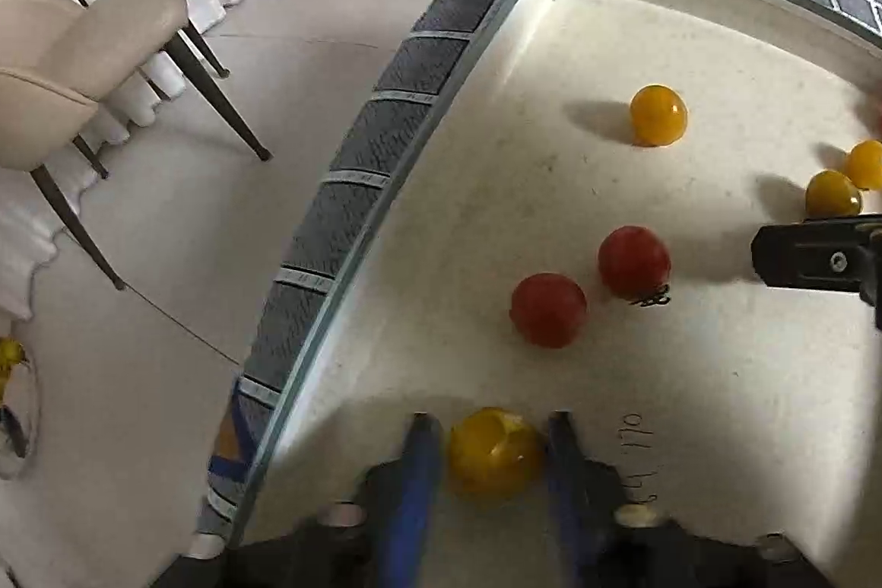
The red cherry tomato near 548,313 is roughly 2.1 cm across.
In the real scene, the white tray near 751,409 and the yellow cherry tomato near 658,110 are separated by 10.3 cm, point to point.
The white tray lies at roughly 12.6 cm from the camera.
